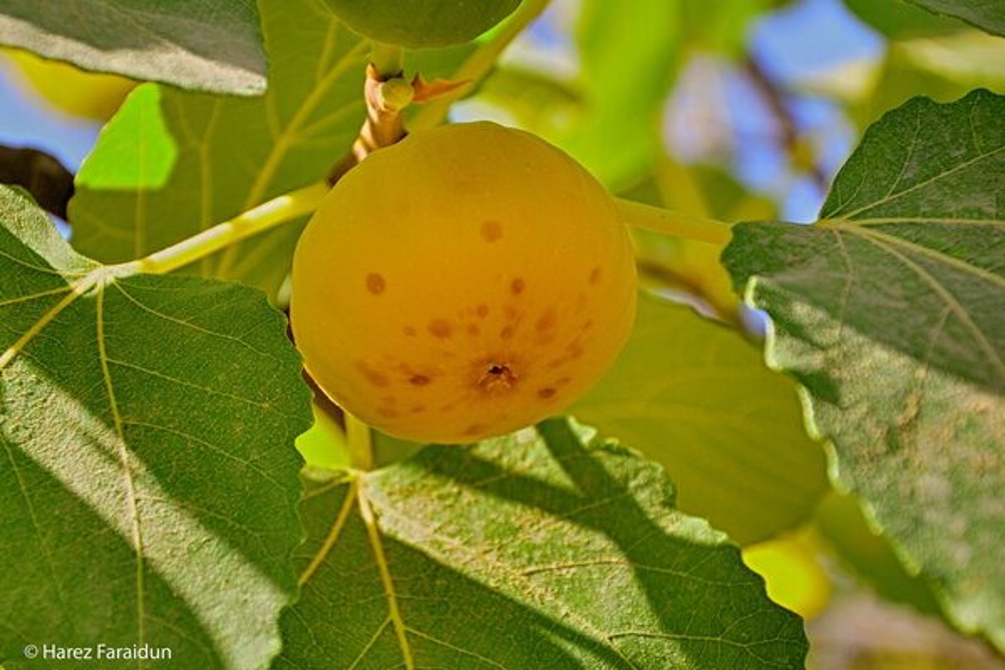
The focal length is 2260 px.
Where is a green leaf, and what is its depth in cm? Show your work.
Position in the image: (711, 421)
Endpoints: (630, 340), (804, 518)
Apparent span = √((804 − 630)² + (518 − 340)²) = 249 px
Physical span ≈ 4.5 cm
Depth = focal length × physical span / apparent span = 2260 × 4.5 / 249 = 40.8 cm
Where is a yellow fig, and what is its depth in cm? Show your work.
Position in the image: (463, 283)
Endpoints: (295, 337), (627, 233)
Apparent span = √((627 − 295)² + (337 − 233)²) = 348 px
Physical span ≈ 4.3 cm
Depth = focal length × physical span / apparent span = 2260 × 4.3 / 348 = 27.9 cm
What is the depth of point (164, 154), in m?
0.361
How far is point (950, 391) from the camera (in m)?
0.259
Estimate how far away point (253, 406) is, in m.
0.285
